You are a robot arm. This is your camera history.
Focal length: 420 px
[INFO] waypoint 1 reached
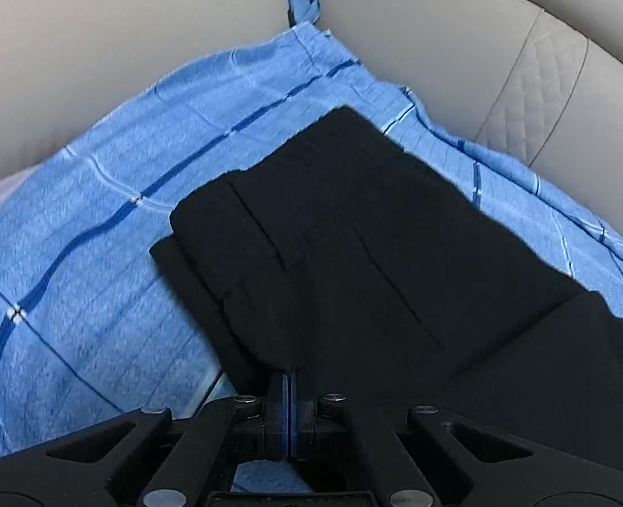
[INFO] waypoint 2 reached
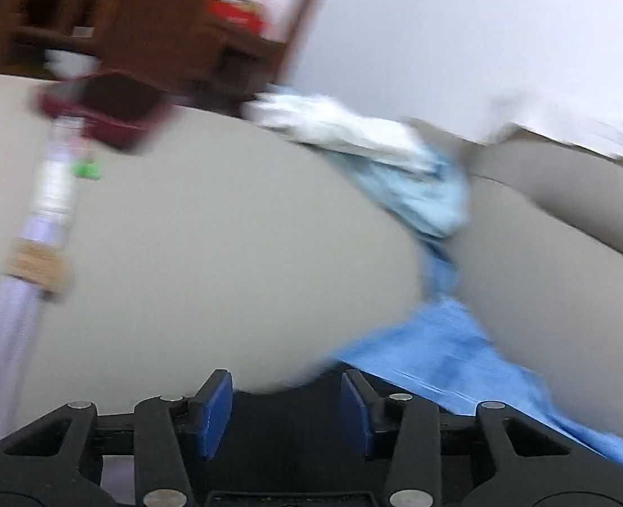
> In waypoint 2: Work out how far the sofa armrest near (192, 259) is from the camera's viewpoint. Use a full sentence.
From the lens, the sofa armrest near (192, 259) is about 23.5 cm away.
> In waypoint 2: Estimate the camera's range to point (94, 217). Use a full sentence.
The camera's distance to point (94, 217) comes out to 18.6 cm.
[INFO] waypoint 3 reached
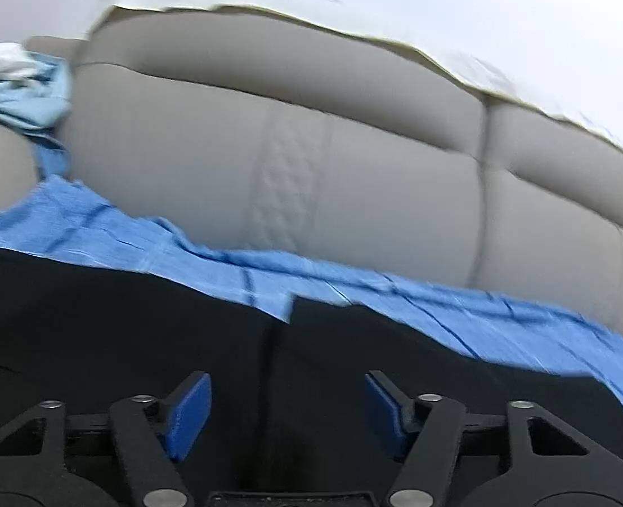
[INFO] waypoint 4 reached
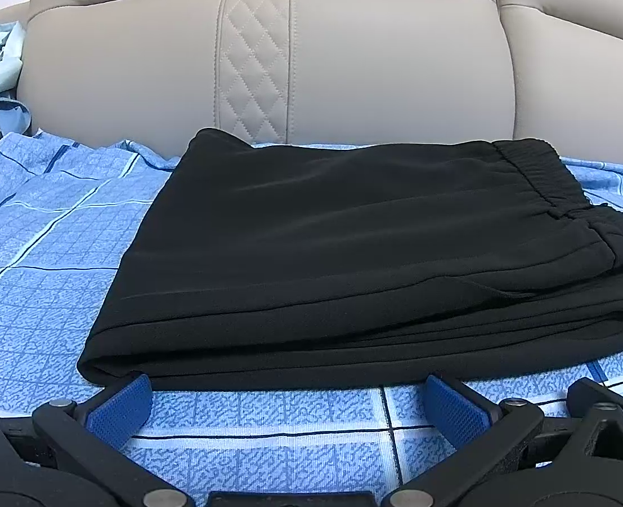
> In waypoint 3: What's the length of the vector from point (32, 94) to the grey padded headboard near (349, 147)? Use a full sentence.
Between point (32, 94) and the grey padded headboard near (349, 147), the distance is 48.2 cm.
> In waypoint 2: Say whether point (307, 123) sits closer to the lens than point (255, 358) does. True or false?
false
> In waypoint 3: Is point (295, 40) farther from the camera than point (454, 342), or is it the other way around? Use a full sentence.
Between point (295, 40) and point (454, 342), the greater distance from the camera belongs to point (295, 40).
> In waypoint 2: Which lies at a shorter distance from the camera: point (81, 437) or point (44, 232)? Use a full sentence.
In the comparison between point (81, 437) and point (44, 232), the closer to the camera is point (81, 437).
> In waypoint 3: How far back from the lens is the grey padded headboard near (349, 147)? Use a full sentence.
Seen from the camera, the grey padded headboard near (349, 147) lies at a depth of 58.4 cm.
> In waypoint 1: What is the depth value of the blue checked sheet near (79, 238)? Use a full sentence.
Judging by eye, the blue checked sheet near (79, 238) is 20.3 cm from the camera.
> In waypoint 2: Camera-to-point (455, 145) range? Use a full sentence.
In camera coordinates, point (455, 145) has a depth of 72.9 cm.
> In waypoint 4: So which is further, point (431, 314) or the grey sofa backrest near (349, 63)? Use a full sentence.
Looking at point (431, 314) and the grey sofa backrest near (349, 63), the one further back is the grey sofa backrest near (349, 63).
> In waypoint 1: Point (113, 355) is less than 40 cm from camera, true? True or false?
true
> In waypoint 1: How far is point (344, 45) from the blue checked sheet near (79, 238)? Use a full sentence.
The Euclidean distance from point (344, 45) to the blue checked sheet near (79, 238) measures 45.6 cm.
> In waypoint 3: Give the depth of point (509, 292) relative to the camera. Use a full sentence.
In camera coordinates, point (509, 292) has a depth of 64.6 cm.
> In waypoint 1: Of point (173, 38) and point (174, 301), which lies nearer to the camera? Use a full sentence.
Of point (173, 38) and point (174, 301), nearest the camera position is point (174, 301).
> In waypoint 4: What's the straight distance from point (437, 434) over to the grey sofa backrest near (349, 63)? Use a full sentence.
The distance of point (437, 434) from the grey sofa backrest near (349, 63) is about 41.1 cm.
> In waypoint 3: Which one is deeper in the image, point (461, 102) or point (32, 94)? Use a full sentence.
For point (32, 94) versus point (461, 102), the deeper object is point (461, 102).
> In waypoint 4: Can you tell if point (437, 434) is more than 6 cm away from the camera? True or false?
true
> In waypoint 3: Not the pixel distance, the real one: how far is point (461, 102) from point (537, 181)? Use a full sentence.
As the crow flies, point (461, 102) to point (537, 181) is 20.5 cm.
